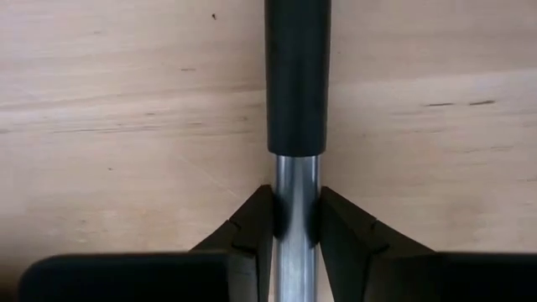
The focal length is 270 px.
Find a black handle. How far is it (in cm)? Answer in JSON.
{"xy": [297, 18], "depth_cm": 7.9}
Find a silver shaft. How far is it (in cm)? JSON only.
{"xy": [297, 169], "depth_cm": 9.2}
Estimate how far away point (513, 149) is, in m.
0.103
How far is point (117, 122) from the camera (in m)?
0.113
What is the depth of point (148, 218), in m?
0.123
